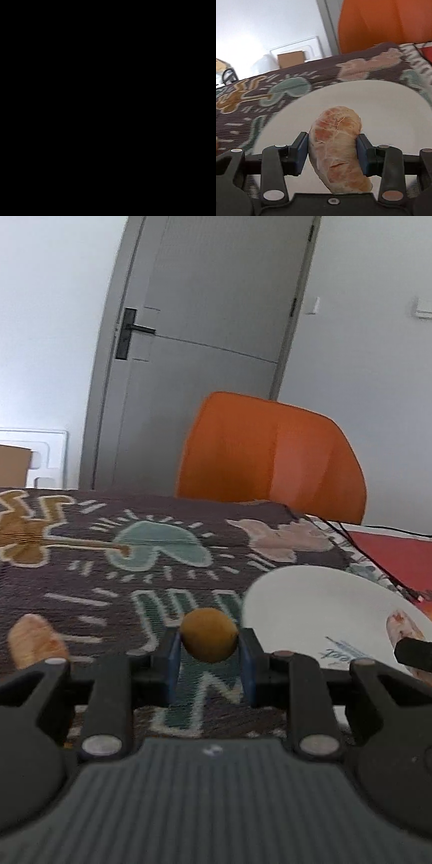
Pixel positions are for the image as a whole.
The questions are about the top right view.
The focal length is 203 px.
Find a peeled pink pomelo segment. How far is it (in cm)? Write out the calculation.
Position in the image: (338, 148)
Edges: (309, 156), (356, 148)
Size in pixels = √((356 − 309)² + (156 − 148)²) = 48 px
Real size ≈ 2.8 cm
Depth = focal length × real size / size in pixels = 203 × 2.8 / 48 = 11.8 cm
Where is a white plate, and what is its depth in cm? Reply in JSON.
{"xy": [396, 110], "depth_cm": 23.8}
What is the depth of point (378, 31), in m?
0.702
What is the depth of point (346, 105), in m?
0.282
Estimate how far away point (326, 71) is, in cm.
43.6
